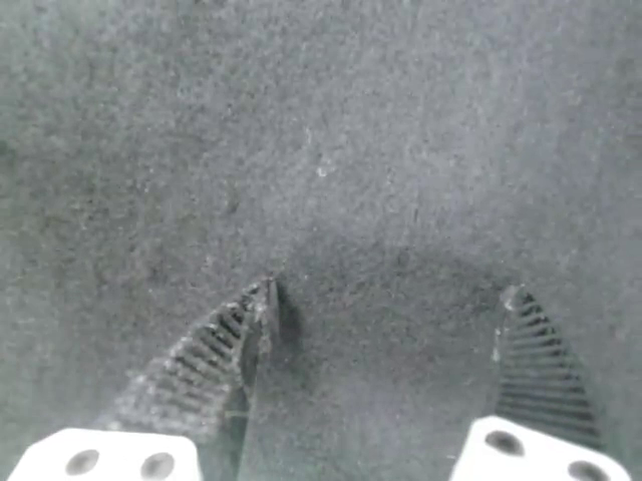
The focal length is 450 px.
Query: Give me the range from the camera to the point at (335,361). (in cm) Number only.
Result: 12
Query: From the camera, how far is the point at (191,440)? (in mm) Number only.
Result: 77
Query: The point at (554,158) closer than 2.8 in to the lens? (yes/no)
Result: no
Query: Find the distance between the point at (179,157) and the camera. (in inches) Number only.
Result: 5
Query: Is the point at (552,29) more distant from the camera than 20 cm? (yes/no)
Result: no
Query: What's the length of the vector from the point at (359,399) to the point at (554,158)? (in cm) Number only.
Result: 8
